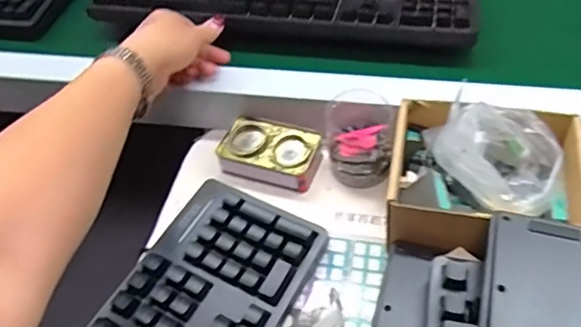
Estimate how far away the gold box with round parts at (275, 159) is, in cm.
55.3
